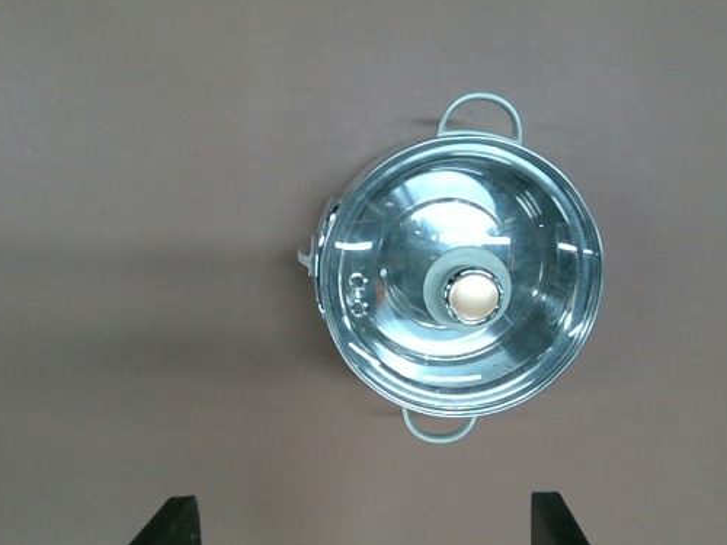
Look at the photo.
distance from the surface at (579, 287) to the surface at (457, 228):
13.4 cm.
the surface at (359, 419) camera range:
62.3 cm.
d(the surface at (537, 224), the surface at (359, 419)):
28.5 cm.
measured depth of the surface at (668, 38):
55.0 cm.
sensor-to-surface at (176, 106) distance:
57.2 cm.
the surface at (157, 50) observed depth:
56.3 cm.
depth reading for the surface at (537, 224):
53.2 cm.
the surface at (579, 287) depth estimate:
49.9 cm.
